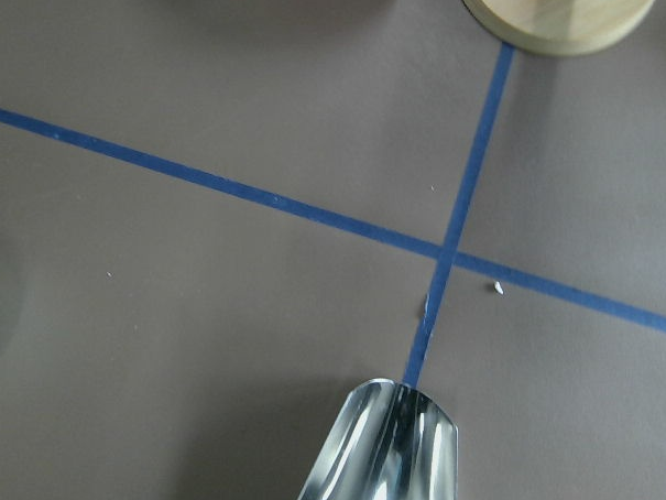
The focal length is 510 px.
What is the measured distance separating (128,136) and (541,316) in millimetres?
313

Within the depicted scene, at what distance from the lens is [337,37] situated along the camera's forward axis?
36.9 cm

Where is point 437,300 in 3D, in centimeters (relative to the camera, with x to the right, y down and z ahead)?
(7.1, 3.4, 34.3)

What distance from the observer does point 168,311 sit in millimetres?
348

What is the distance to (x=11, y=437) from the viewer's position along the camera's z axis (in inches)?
13.38

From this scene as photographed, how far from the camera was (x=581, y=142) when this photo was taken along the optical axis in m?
0.35

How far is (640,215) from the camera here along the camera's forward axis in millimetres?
347

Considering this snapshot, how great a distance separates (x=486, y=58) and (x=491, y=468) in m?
0.28

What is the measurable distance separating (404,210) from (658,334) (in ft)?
0.61

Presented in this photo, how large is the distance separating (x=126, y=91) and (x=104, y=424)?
0.23 meters

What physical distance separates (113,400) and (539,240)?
12.07 inches

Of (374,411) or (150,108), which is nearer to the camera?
(374,411)

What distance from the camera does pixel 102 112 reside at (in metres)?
0.37

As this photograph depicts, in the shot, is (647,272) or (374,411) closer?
(374,411)

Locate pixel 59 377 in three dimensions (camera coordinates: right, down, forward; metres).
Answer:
(-0.184, 0.086, 0.344)

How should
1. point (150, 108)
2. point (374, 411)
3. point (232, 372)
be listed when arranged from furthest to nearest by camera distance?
point (150, 108)
point (232, 372)
point (374, 411)

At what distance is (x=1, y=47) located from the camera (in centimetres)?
37.6

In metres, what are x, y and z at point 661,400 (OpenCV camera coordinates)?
(0.214, 0.098, 0.331)

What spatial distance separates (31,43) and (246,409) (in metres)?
0.31

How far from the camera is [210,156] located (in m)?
0.36

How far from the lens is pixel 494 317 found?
0.34m

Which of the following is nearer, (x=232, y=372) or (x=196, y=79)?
(x=232, y=372)

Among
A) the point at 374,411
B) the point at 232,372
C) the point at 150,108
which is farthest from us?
the point at 150,108
